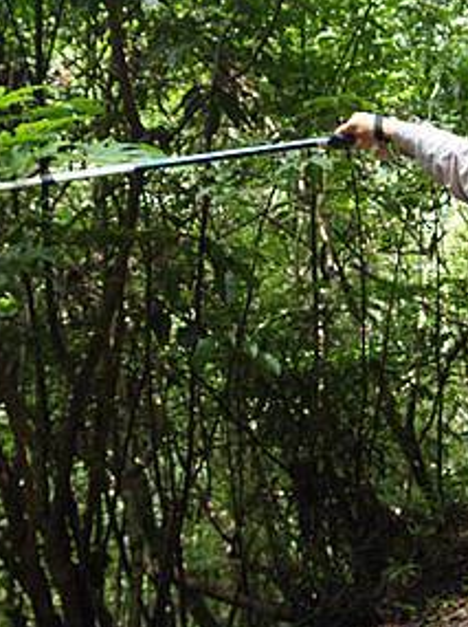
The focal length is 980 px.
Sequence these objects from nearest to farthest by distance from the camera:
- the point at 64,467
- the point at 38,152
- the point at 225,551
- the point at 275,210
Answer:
the point at 38,152
the point at 64,467
the point at 275,210
the point at 225,551

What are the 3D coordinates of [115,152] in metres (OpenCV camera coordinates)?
(-0.33, -0.45, 2.77)

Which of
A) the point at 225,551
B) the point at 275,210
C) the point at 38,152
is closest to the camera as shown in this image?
the point at 38,152

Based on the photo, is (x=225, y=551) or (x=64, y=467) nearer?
(x=64, y=467)

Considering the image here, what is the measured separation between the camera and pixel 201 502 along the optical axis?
17.4 ft

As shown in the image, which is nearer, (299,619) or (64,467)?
(64,467)

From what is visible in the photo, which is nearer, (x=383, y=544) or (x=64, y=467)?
(x=64, y=467)

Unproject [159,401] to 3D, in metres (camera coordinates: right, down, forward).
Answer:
(-0.37, 0.44, 4.91)

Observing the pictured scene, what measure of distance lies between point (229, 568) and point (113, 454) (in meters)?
1.44

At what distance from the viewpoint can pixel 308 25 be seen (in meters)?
4.36

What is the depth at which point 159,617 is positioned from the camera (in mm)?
4889

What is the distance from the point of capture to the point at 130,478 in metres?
4.79

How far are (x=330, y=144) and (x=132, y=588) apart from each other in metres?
2.88

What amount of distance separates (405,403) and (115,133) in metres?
2.59

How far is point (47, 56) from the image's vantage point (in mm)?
3907

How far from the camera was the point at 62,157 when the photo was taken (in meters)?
2.83

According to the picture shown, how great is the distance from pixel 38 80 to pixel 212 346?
1223 millimetres

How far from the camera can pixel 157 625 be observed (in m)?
4.89

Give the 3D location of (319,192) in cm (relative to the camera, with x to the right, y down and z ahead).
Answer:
(43, -60, 483)

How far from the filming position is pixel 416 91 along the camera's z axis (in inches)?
188

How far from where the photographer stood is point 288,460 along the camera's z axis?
17.4 ft

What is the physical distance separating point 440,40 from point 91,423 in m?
2.52

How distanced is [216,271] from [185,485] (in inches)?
42.8
